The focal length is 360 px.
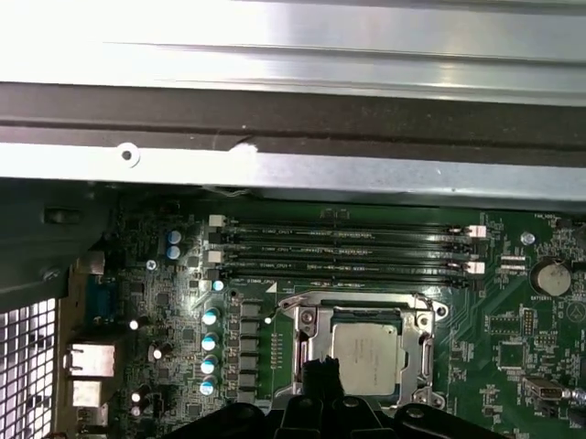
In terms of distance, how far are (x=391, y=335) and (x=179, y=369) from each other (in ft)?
0.42

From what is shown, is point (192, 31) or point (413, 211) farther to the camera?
point (192, 31)

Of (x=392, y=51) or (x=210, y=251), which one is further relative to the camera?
(x=392, y=51)

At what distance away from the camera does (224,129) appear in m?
0.07

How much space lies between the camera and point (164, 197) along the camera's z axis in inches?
8.65

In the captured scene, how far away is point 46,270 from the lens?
149 mm

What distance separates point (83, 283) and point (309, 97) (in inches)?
7.43

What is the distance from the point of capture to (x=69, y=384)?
0.19 metres

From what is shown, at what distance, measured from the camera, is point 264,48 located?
25.0 centimetres

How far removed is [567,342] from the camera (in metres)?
0.22

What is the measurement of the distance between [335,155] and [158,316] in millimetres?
186

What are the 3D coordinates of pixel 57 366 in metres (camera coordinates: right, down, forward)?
(-0.119, 0.072, 0.183)

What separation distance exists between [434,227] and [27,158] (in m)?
0.20

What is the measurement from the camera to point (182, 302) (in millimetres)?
219

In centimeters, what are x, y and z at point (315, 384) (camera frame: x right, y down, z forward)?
(0.8, 5.6, 12.7)

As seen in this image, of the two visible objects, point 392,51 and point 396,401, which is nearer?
point 396,401

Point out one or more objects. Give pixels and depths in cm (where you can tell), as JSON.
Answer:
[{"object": "case wall", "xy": [275, 169], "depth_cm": 7.1}, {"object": "thin wire lever", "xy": [356, 299]}, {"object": "coin battery", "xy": [551, 276], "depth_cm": 21.6}, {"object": "cpu", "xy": [364, 352], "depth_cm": 21.2}]

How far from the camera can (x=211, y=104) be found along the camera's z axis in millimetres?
70
